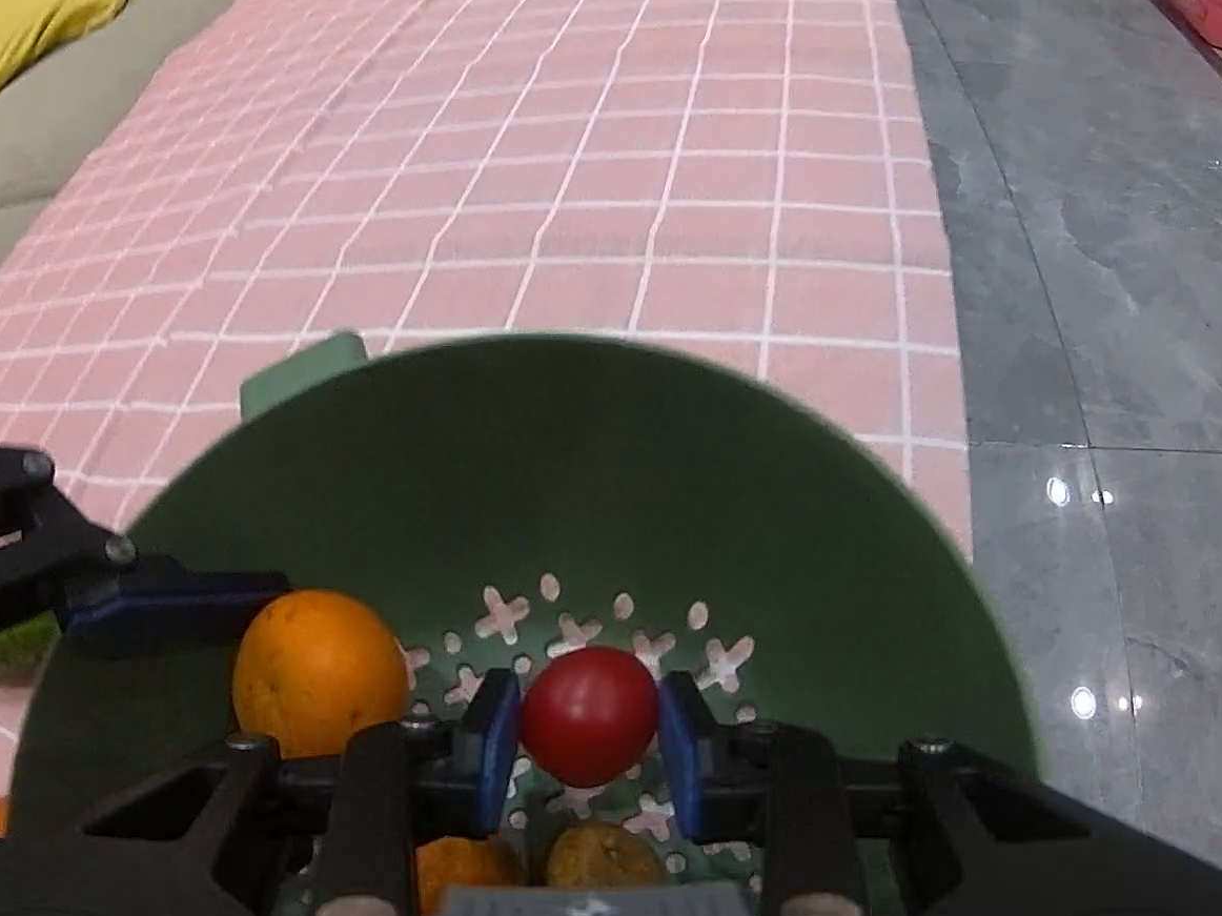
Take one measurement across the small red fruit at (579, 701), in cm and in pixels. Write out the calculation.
Real size ~ 2.4 cm
Endpoints: (548, 665), (634, 764)
Size in pixels = sqrt((634 - 548)**2 + (764 - 665)**2) = 131 px
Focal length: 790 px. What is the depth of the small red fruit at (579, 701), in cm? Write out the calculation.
Depth = focal length * real size / size in pixels = 790 * 2.4 / 131 = 14.5 cm
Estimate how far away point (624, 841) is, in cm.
16.2
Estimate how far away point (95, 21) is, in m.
0.802
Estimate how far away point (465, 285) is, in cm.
30.3
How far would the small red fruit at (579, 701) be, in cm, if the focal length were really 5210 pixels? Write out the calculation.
Depth = focal length * real size / size in pixels = 5210 * 2.4 / 131 = 95.5 cm
